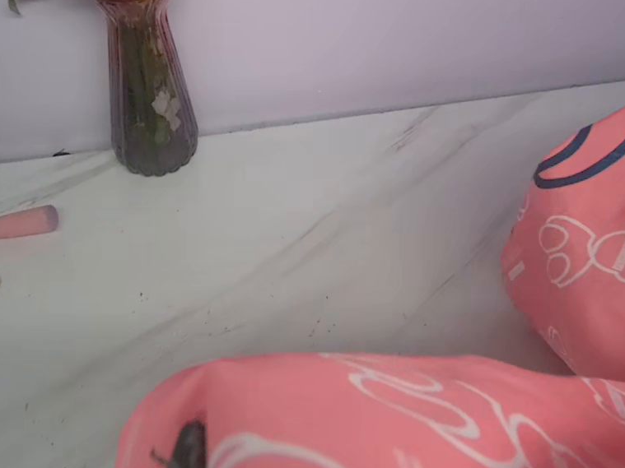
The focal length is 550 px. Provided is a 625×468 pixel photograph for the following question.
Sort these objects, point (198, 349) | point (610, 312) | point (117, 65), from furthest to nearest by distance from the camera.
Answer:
point (117, 65)
point (198, 349)
point (610, 312)

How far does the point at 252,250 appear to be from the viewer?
0.570 metres

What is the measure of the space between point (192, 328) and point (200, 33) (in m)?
0.324

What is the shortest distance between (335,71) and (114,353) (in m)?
0.417

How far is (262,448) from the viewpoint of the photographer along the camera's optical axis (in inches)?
3.58

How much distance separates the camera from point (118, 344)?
0.489 metres

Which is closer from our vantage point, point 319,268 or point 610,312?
point 610,312

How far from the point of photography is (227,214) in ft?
1.973

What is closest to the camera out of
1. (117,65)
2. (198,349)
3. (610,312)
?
(610,312)

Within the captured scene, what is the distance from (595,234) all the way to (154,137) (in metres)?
0.441

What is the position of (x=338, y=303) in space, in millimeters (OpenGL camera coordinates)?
(19, -57, -533)

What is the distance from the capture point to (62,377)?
46.5cm

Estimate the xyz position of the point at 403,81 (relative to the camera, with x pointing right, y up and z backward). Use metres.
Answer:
(0.115, 0.191, -0.735)

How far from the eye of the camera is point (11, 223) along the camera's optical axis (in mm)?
554

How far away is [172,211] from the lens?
60.0cm

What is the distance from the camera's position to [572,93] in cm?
78.5

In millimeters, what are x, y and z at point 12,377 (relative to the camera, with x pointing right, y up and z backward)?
(-258, -114, -461)

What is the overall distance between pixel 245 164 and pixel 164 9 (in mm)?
200

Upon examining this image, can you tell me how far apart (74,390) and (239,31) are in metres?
0.404

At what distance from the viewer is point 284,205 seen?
24.27 inches

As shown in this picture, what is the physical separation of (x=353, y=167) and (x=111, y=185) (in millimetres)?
287

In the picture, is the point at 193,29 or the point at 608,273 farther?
the point at 193,29

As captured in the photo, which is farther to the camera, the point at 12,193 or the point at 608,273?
the point at 12,193
